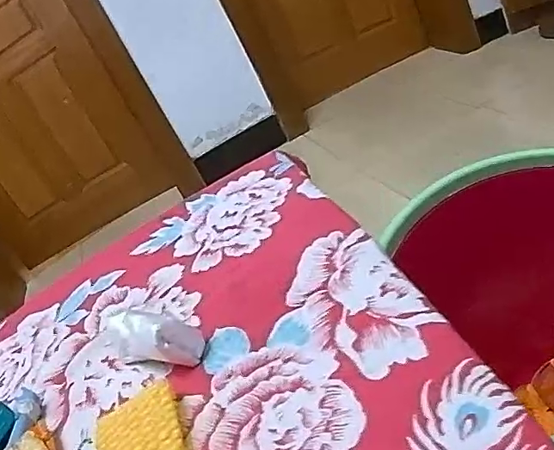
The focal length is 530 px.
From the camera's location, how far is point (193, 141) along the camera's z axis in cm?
192.4

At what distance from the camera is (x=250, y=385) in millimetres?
273

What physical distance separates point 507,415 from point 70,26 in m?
1.97

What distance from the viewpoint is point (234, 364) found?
293 millimetres

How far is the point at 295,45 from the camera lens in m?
2.12

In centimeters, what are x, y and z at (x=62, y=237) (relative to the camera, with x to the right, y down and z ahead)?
(-92.3, 2.6, 215.6)

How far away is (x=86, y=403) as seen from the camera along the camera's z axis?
32.3 centimetres

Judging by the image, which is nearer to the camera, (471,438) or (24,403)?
(471,438)

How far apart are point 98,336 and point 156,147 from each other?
5.216 feet

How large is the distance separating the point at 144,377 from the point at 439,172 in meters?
1.25

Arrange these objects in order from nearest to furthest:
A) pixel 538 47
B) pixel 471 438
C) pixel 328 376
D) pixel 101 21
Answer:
pixel 471 438
pixel 328 376
pixel 101 21
pixel 538 47

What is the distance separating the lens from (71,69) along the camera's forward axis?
1.86 m

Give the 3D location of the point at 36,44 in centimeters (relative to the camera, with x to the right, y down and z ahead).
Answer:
(-90.3, -72.5, 179.3)

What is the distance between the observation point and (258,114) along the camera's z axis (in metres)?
1.97

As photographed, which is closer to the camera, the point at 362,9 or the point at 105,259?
the point at 105,259

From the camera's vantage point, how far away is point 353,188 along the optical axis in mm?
1543

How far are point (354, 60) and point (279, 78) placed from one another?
0.48 meters

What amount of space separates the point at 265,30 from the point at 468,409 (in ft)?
6.24

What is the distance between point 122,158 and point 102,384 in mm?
1848

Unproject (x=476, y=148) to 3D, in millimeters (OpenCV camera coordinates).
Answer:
(569, -240, 1455)

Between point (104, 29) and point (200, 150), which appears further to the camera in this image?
point (200, 150)

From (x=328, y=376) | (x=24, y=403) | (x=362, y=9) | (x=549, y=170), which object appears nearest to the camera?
(x=328, y=376)

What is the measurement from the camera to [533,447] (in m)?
0.17
